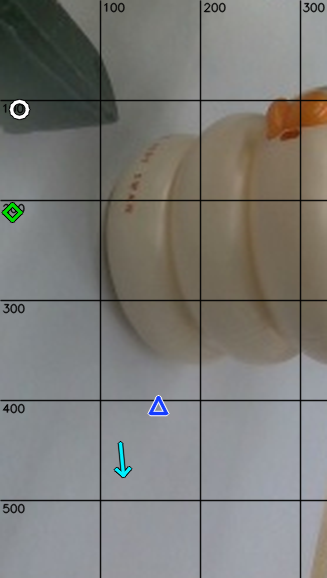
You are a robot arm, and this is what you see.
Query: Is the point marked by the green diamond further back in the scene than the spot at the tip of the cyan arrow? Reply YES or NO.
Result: NO
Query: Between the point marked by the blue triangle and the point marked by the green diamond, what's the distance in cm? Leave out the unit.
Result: 11.1
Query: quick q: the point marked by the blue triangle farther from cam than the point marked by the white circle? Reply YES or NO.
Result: YES
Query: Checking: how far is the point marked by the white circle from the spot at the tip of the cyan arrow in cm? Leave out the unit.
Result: 16.7
